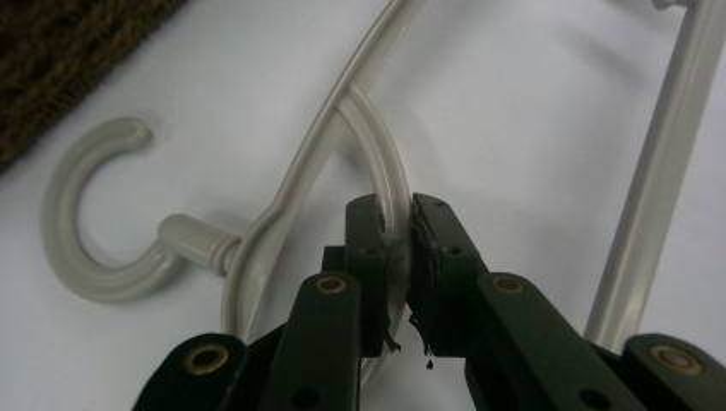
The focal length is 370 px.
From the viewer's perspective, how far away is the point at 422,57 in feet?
0.438

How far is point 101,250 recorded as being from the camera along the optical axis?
133 mm

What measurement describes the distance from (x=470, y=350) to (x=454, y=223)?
0.090 ft

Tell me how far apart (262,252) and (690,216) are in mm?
134

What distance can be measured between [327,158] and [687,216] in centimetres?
11.6

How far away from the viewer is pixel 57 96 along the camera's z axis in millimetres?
130

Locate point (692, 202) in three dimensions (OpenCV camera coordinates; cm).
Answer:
(10.6, -0.1, 11.9)

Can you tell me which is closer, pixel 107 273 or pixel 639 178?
pixel 639 178

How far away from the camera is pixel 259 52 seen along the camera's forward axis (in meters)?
0.139

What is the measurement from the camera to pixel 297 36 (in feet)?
0.456

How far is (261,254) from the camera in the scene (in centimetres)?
10.2

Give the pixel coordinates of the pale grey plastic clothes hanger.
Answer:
(300, 184)

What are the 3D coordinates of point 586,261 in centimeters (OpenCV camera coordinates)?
(7.2, 1.8, 11.9)

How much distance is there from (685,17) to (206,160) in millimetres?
160

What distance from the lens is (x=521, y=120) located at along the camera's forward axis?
5.01 inches

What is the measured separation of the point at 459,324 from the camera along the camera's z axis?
0.244 ft

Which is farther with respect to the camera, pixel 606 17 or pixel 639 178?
pixel 606 17

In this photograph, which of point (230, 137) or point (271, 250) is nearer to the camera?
point (271, 250)
